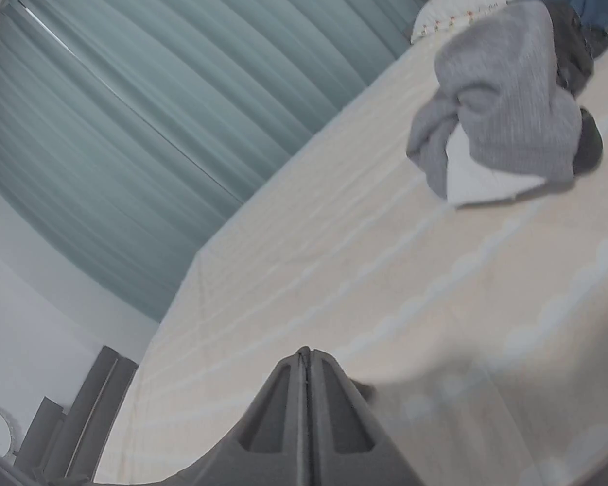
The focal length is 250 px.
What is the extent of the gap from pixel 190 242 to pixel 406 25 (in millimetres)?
1976

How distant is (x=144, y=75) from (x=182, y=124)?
15.16 inches

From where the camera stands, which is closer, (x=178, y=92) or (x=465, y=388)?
(x=465, y=388)

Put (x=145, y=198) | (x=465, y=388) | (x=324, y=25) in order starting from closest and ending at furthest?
1. (x=465, y=388)
2. (x=324, y=25)
3. (x=145, y=198)

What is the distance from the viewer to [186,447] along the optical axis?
309 mm

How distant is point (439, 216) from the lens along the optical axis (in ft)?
0.81

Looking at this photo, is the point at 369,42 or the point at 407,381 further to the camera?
the point at 369,42

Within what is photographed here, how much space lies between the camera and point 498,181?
0.568 feet

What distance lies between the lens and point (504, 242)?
172 mm

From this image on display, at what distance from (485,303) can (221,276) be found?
69.4 cm

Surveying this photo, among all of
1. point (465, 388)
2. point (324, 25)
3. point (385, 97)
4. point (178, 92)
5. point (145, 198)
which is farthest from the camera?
point (145, 198)

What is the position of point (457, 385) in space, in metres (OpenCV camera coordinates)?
(0.102, 0.097, 0.141)

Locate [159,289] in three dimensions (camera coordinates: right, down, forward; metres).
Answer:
(-1.273, 0.426, 2.032)

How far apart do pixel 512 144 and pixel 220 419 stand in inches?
17.54

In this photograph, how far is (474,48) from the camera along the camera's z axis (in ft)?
0.56

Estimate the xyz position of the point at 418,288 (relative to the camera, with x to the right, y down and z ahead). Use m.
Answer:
(0.104, 0.042, 0.216)

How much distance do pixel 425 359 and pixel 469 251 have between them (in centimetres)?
9.8

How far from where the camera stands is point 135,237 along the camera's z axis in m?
1.76

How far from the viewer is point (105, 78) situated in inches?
43.02

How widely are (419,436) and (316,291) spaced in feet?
0.72

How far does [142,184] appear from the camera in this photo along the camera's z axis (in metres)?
1.52

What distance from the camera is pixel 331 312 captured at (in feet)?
0.94
